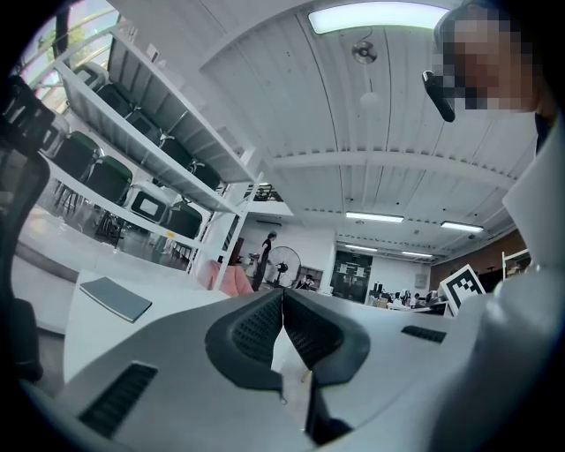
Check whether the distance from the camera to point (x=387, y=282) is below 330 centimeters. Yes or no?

No.

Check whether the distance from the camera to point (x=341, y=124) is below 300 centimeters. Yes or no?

Yes.

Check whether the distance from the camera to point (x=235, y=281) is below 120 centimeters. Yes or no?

No.

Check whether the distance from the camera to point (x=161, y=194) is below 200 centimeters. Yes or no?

Yes.

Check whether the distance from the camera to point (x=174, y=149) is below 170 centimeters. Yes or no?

Yes.

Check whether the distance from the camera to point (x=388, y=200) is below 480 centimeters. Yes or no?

Yes.

